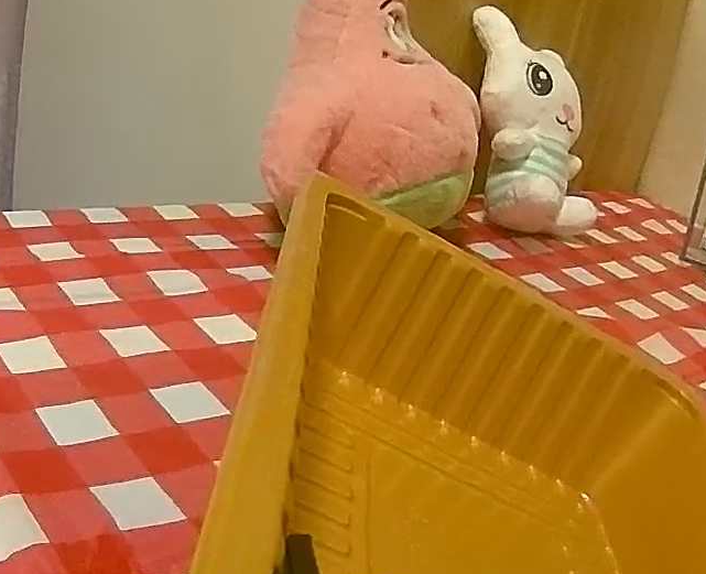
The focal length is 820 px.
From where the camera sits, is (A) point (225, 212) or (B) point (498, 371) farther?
(A) point (225, 212)

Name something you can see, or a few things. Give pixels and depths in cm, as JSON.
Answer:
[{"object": "yellow plastic tray", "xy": [509, 446], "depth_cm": 34.4}, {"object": "table", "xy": [24, 369], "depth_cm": 34.2}, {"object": "white bunny plush", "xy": [531, 138], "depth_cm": 65.0}, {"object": "pink star plush", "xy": [377, 94], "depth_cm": 51.4}]

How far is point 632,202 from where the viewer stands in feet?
2.902

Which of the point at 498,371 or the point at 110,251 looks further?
the point at 110,251

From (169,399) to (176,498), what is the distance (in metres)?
0.069

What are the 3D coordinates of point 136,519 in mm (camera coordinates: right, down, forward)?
(-76, 82, 275)

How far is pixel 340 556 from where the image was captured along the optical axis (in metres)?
0.234

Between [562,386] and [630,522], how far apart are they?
2.55 inches

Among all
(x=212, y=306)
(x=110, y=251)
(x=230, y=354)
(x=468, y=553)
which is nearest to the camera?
(x=468, y=553)

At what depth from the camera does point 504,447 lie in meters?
0.344

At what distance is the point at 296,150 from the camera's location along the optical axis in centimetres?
49.2

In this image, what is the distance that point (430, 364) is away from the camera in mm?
336

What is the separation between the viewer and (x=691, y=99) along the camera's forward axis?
89.0 cm

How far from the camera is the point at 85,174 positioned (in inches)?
40.01

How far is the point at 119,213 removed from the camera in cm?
54.4

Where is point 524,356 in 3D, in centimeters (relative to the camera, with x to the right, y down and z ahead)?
(7.2, 2.8, 33.7)

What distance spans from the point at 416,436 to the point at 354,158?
240mm

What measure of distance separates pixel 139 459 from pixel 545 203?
44.0cm
